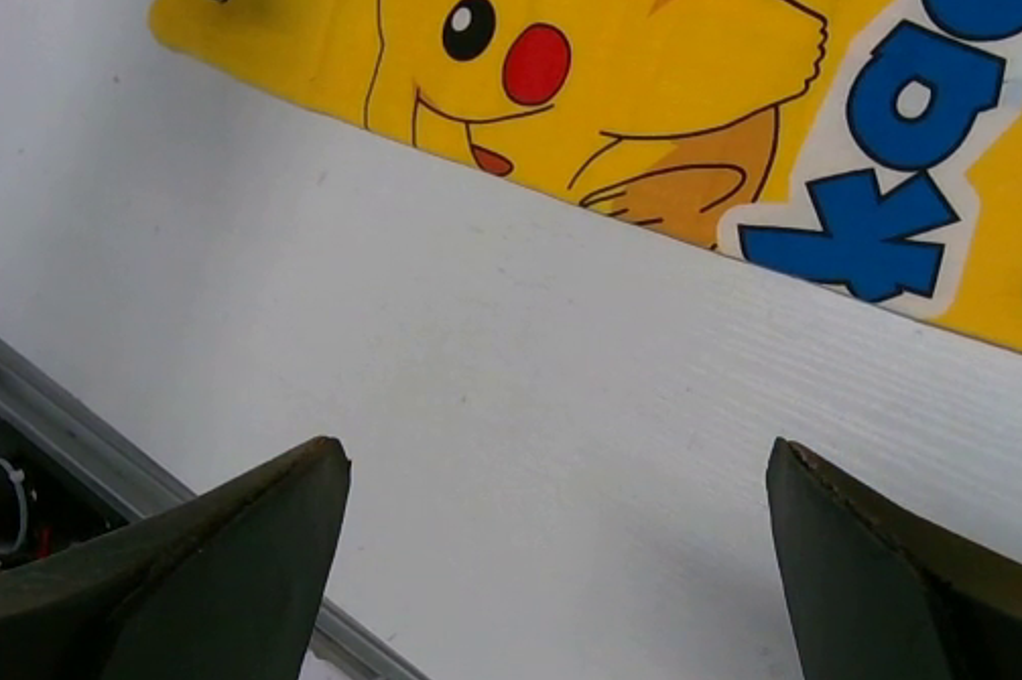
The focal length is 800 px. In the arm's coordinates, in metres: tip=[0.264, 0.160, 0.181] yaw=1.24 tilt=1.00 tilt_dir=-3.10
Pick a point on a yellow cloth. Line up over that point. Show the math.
Yellow cloth: at (645, 51)
Spot straight below the gripper: (792, 420)
Offset right in the image ≈ -0.059 m
Offset up in the image ≈ 0.147 m
Image right, in the arm's axes = (cos(yaw), sin(yaw)) = (cos(1.24), sin(1.24)) = (0.325, 0.946)
Image up, in the arm's axes = (-sin(yaw), cos(yaw)) = (-0.946, 0.325)
Move = offset right · image right + offset up · image up = -0.059 · (0.325, 0.946) + 0.147 · (-0.946, 0.325) = (-0.158, -0.008) m
Target = tip + move = (0.264, 0.160) + (-0.158, -0.008) = (0.106, 0.152) m
Distance to move = √((-0.158)² + (-0.008)²) = 0.158 m
Lined up to begin with (within 0.02 m)? 0.158 ≥ 0.02, so no
